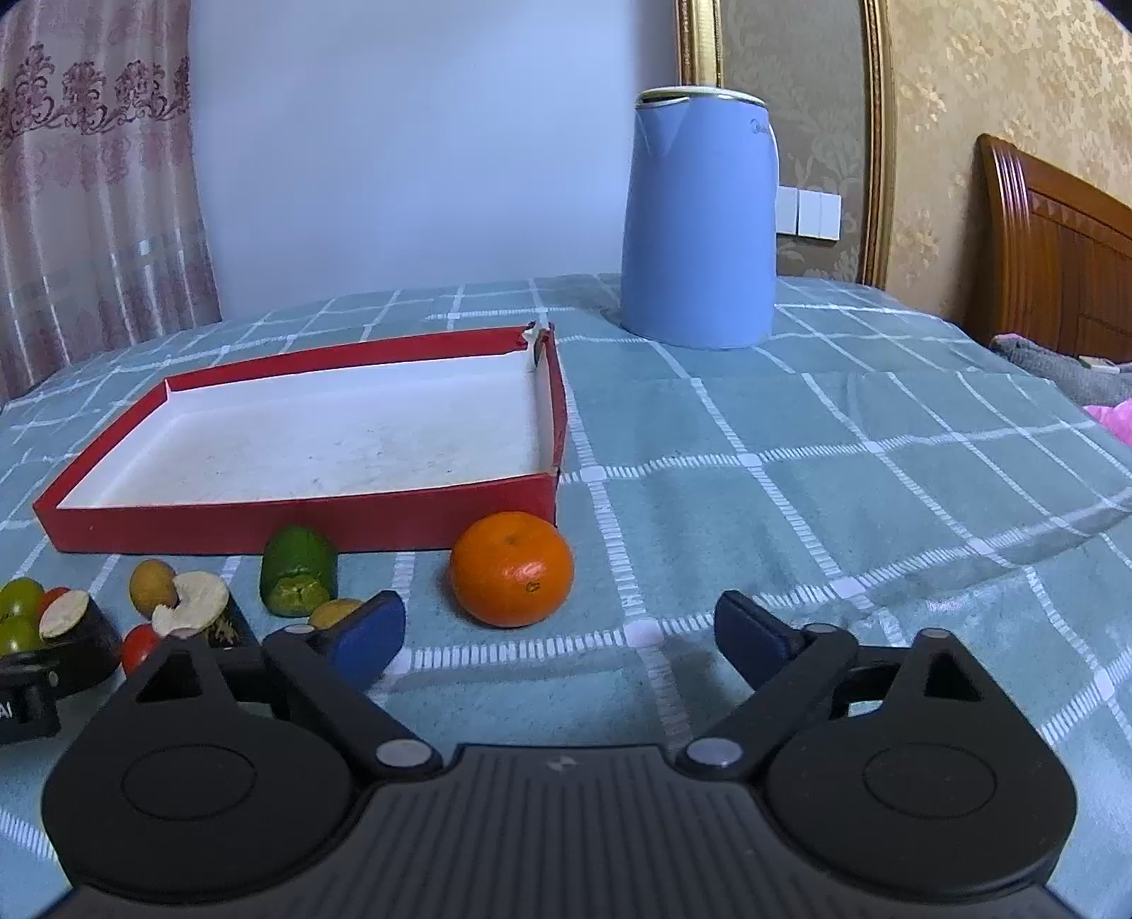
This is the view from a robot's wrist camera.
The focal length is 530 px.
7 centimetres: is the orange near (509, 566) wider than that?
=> No
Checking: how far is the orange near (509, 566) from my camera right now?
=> Around 17.7 centimetres
